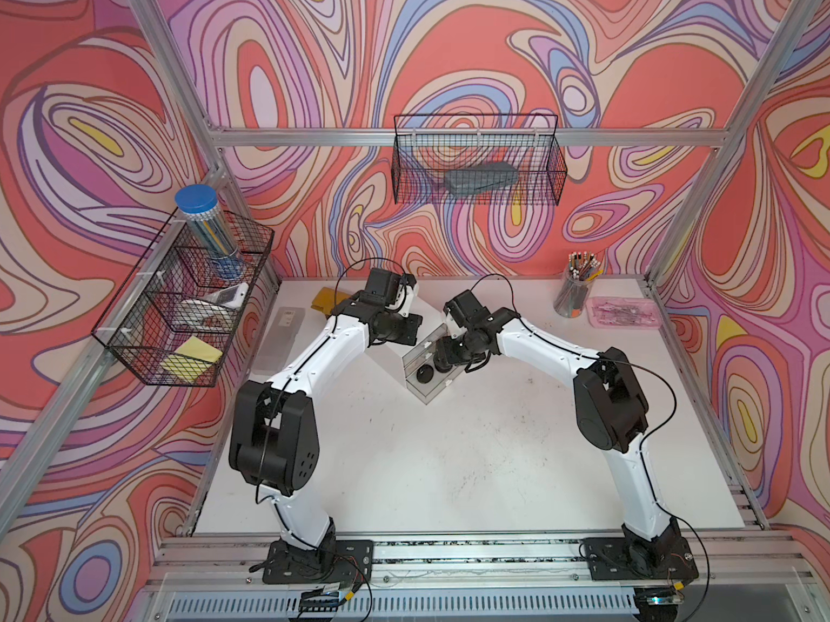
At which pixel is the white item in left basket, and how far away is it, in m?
(233, 297), 0.742 m
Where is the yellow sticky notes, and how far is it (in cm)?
(193, 358), 63.7 cm
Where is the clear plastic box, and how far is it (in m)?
(288, 320), 1.090 m
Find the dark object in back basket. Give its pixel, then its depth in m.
(493, 173), 0.892 m
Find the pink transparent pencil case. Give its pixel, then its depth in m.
(603, 312), 1.133 m
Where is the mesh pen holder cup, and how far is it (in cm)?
(572, 296), 108.4 cm
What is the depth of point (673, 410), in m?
0.552
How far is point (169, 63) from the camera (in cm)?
77.1
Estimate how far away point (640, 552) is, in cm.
65.4
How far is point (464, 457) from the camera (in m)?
0.880
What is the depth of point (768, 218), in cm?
81.7
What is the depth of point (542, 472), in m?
0.866
